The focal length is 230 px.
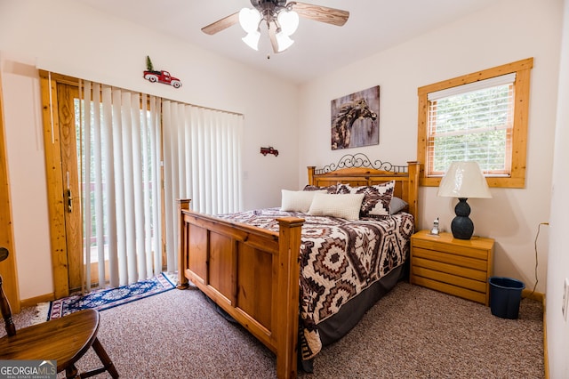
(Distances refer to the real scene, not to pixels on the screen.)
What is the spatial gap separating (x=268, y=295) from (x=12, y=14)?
10.4 ft

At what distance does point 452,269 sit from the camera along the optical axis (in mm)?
2262

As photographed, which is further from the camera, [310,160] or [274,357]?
[310,160]

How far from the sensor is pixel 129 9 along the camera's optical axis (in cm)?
239

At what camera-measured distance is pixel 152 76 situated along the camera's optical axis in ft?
8.83

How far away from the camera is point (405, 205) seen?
290 centimetres

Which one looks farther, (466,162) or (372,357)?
(466,162)

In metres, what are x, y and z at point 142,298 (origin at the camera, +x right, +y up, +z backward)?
(-1.39, -1.07, -2.29)

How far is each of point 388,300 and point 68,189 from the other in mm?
3308

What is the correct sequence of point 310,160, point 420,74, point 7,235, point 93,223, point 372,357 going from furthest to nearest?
1. point 310,160
2. point 420,74
3. point 93,223
4. point 7,235
5. point 372,357

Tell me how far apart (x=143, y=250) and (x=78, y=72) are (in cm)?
189

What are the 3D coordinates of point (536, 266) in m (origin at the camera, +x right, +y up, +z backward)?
(2.36, -0.72, -2.19)

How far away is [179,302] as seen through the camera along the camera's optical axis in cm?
220

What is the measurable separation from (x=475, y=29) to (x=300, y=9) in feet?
6.63

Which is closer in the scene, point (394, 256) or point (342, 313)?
point (342, 313)

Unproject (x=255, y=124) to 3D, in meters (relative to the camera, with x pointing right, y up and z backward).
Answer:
(-0.47, 1.04, -3.78)

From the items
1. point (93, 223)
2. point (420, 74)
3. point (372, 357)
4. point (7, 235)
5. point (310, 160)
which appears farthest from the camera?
point (310, 160)

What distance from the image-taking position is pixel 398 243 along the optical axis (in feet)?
8.13

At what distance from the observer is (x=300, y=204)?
2998 millimetres

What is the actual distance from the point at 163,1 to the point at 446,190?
3378 millimetres

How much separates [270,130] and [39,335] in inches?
137

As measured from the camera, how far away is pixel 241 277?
1.68m

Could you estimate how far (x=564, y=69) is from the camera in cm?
156
